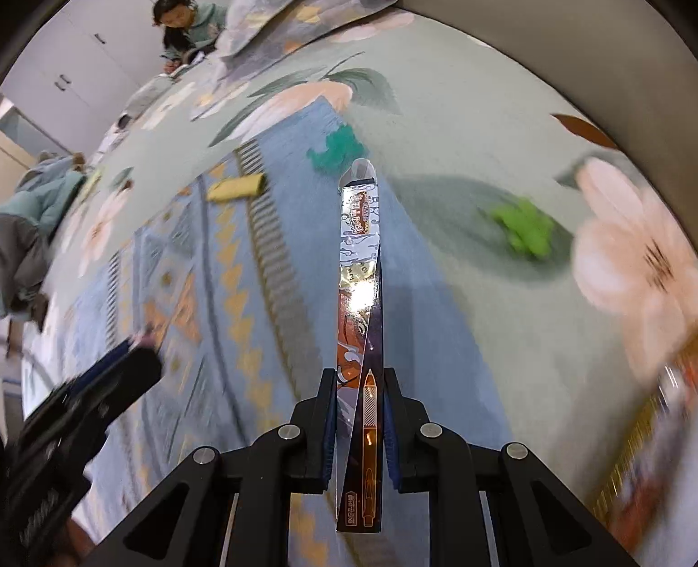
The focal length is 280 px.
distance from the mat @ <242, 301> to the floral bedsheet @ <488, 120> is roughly 28.1cm
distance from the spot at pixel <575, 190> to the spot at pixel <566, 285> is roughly 8.9cm
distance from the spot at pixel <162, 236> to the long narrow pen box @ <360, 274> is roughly 30.2cm
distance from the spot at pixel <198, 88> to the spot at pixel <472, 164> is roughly 66.2cm
